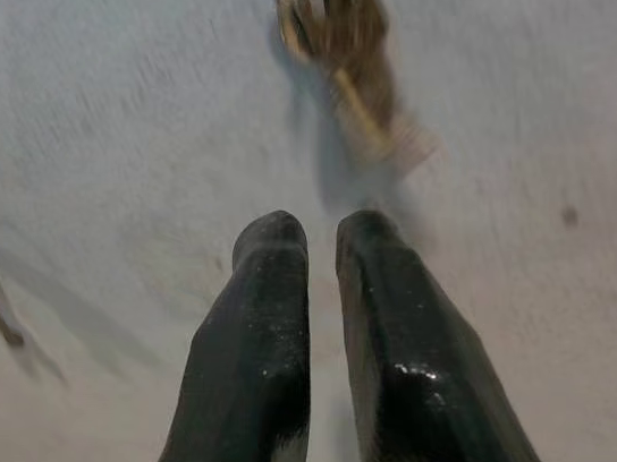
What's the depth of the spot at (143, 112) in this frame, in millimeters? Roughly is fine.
Close to 153 mm.
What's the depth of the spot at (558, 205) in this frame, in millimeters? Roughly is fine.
Close to 117 mm.
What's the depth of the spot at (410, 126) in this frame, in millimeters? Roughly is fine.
Close to 118 mm.
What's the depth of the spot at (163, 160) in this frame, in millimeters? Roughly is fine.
Close to 161 mm.
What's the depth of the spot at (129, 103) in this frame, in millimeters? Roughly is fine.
Close to 154 mm.
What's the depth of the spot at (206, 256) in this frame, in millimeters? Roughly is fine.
Close to 179 mm.
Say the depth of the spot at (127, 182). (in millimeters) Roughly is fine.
The spot at (127, 182) sits about 175 mm away.
